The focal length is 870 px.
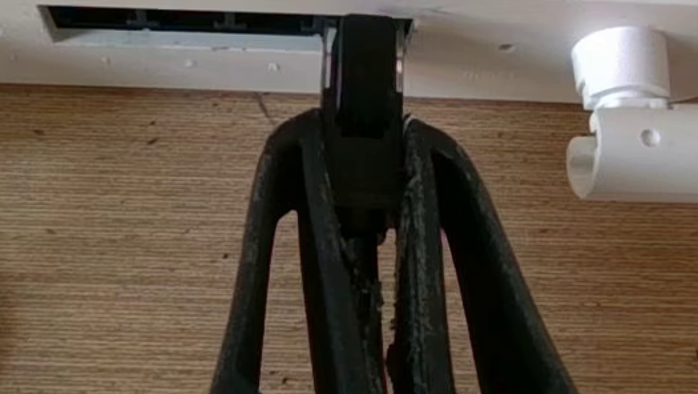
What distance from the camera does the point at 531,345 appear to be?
9.1 cm

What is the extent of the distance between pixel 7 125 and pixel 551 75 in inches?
3.65

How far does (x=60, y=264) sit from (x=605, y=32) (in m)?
0.093

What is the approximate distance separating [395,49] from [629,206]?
5.5cm

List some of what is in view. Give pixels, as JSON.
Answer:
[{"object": "ethernet cable", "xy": [363, 91]}]

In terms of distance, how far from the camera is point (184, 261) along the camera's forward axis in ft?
0.461

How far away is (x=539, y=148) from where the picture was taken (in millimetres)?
153

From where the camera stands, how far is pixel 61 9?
0.426 ft

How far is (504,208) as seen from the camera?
14.9 cm

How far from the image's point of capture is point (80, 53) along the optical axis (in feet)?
0.450

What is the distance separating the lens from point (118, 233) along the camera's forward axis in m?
0.141

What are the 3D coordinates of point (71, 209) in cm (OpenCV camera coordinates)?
(-4.7, 0.2, 14.2)

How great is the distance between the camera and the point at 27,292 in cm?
13.7

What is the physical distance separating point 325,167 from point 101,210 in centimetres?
4.9

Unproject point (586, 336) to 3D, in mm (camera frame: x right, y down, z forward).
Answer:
(38, 22, 143)
